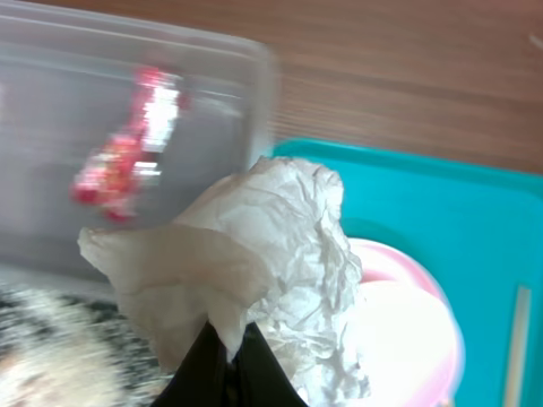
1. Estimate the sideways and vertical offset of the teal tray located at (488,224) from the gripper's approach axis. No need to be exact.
Move 24 cm right and 10 cm down.
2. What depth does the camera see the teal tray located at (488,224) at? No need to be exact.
Roughly 34 cm.
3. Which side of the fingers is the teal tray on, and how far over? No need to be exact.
Looks like 24 cm right.
